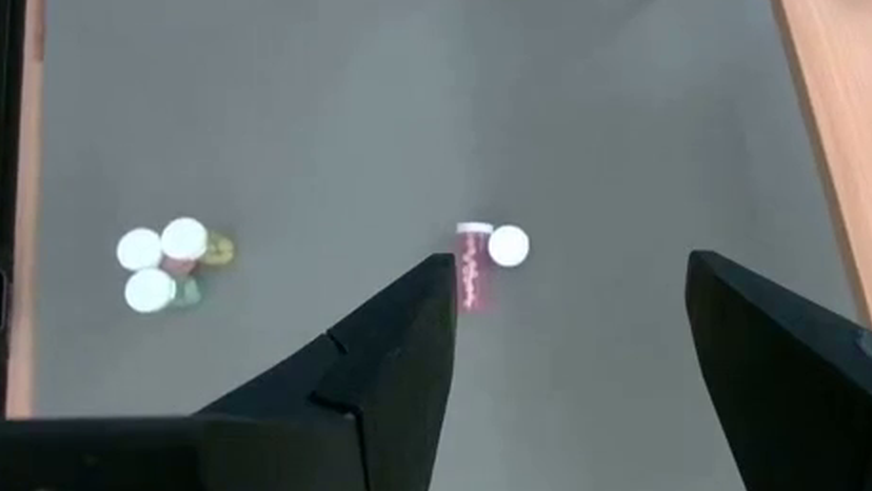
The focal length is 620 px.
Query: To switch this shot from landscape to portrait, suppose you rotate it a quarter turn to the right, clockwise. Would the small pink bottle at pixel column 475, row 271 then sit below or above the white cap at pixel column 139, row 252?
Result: below
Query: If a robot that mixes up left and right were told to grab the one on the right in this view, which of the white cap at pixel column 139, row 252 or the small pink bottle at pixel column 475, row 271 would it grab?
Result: the white cap
